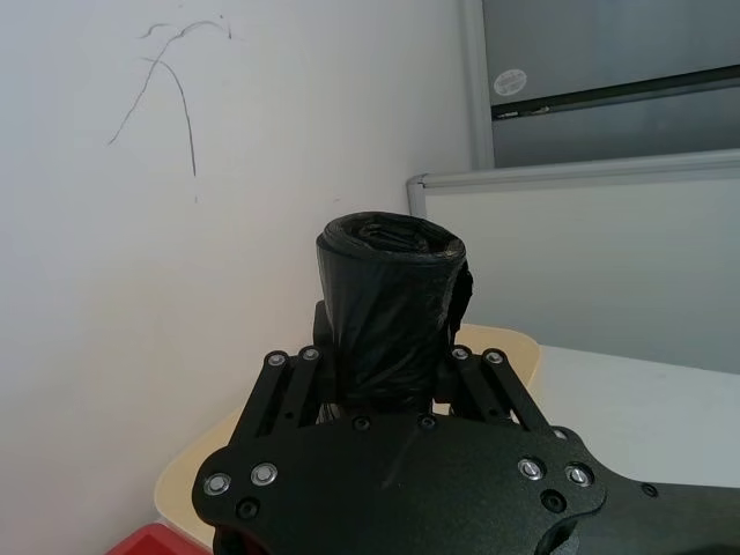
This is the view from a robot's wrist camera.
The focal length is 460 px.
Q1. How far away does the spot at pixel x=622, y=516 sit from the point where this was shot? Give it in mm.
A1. 103

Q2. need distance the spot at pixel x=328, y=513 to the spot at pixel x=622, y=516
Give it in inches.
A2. 2.6

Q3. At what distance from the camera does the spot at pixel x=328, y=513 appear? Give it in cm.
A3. 10.0

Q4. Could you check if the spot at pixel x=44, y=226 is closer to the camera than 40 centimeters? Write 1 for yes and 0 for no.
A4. 1

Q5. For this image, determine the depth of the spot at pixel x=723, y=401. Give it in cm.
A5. 55.0

